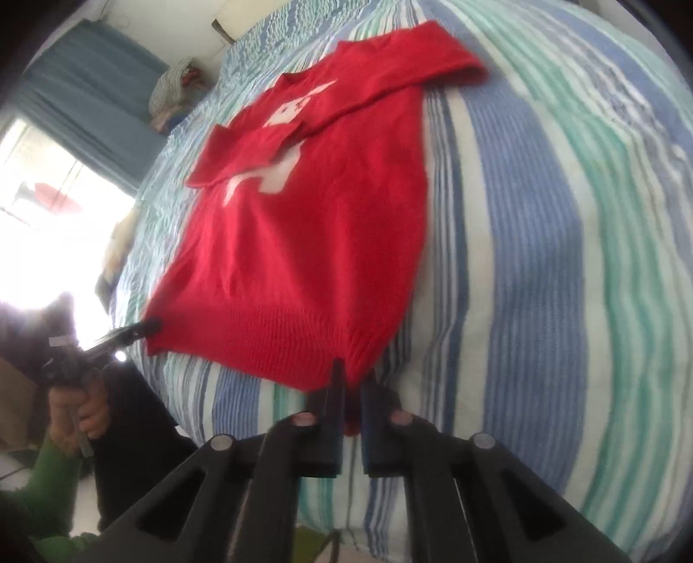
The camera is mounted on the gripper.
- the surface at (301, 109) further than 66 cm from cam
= nope
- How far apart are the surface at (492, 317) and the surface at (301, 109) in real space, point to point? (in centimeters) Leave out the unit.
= 31.9
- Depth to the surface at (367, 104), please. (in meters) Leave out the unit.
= 0.209
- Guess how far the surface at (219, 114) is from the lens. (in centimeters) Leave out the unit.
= 57.8
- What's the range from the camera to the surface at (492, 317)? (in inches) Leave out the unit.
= 4.7
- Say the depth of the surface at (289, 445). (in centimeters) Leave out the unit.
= 6.7
